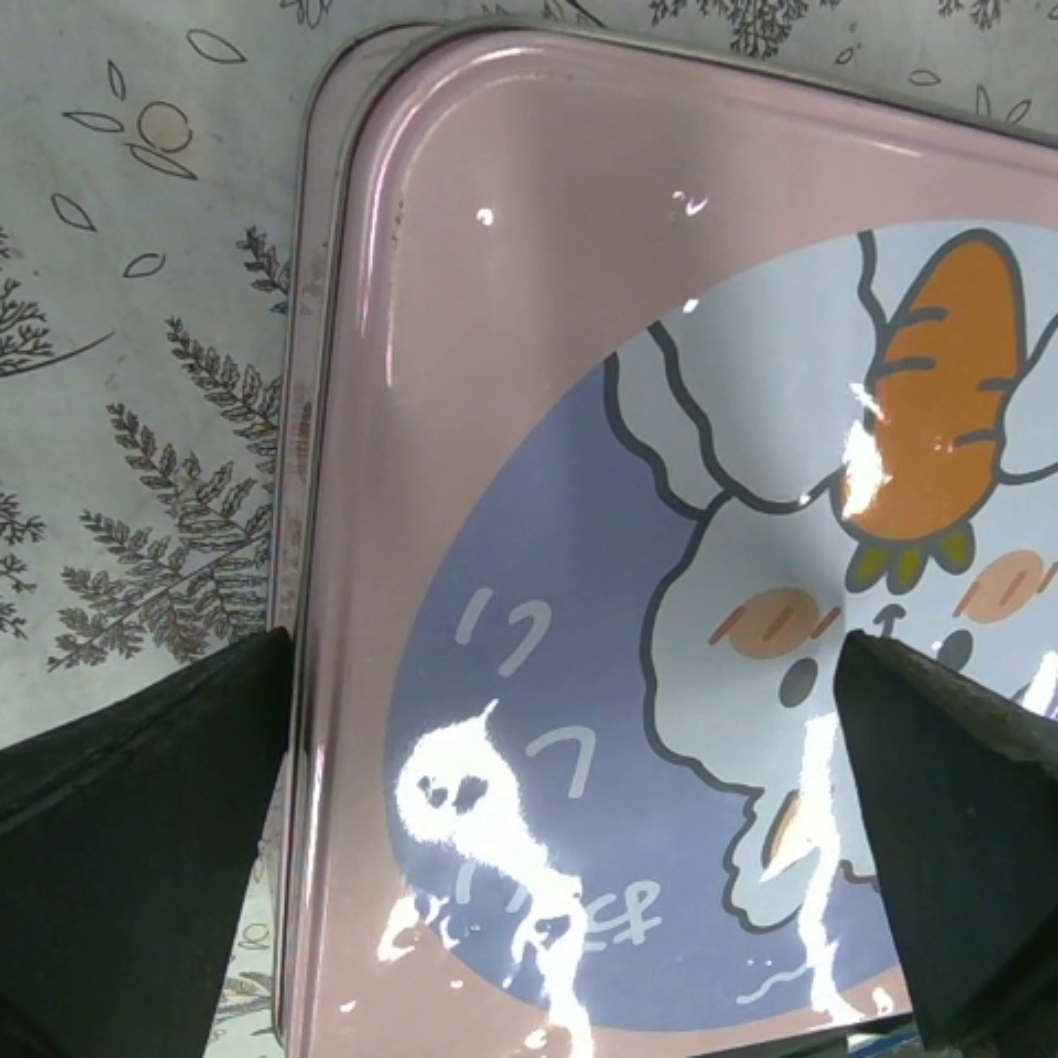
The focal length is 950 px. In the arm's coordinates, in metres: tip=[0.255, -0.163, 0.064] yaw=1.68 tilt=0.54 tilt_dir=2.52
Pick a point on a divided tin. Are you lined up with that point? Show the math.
Divided tin: pixel (785, 362)
Spot straight below the gripper: (572, 658)
Gap right in the picture ≈ 0.027 m
Gap up in the picture ≈ 0.048 m
Picture right, in the arm's axes = (cos(yaw), sin(yaw)) = (cos(1.68), sin(1.68)) = (-0.109, 0.994)
Picture up, in the arm's axes = (-sin(yaw), cos(yaw)) = (-0.994, -0.109)
Move = gap right × picture right + gap up × picture up = 0.027 × (-0.109, 0.994) + 0.048 × (-0.994, -0.109) = (-0.051, 0.022) m
New position = tip + move = (0.255, -0.163) + (-0.051, 0.022) = (0.204, -0.141) m
Length of the move = √((-0.051)² + 0.022²) = 0.056 m
Lined up (within 0.02 m)? 0.056 ≥ 0.02, so no
